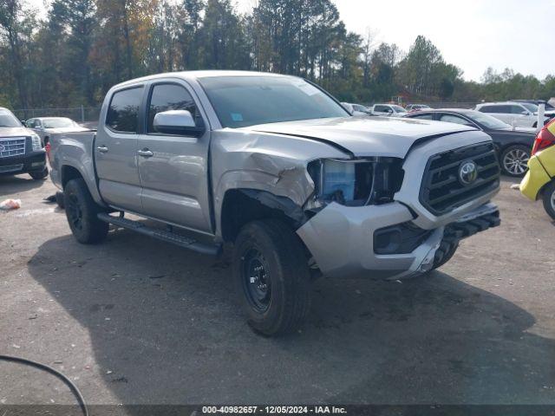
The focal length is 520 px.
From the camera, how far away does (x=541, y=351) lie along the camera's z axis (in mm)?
3613

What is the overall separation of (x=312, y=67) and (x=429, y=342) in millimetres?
61177

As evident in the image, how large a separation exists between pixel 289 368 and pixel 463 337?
1.36m

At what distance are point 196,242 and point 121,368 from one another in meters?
1.41

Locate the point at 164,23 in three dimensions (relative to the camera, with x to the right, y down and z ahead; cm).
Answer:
(-1317, -2144, 6031)

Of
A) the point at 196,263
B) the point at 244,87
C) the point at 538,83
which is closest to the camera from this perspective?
the point at 244,87

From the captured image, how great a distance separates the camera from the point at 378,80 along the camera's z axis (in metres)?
73.2

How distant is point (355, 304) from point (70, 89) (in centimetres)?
5392

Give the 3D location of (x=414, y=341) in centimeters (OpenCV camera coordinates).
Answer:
(101, 99, 383)

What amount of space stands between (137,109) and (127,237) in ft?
7.46

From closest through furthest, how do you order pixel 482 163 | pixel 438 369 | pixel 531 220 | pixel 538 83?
pixel 438 369 < pixel 482 163 < pixel 531 220 < pixel 538 83

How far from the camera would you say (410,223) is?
3.44 m

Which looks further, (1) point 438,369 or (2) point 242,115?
(2) point 242,115

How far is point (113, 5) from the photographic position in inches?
1757

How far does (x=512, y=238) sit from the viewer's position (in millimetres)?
6535

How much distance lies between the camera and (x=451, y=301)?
4.56m

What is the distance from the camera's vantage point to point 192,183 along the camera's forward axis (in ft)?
14.7

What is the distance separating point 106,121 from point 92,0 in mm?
49466

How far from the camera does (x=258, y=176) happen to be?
12.3 ft

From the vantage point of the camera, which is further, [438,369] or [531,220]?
[531,220]

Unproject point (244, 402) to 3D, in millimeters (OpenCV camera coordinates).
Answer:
(-196, 1172, 3121)

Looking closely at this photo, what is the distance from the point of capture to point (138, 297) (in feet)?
15.9

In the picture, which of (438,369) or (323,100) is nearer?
(438,369)
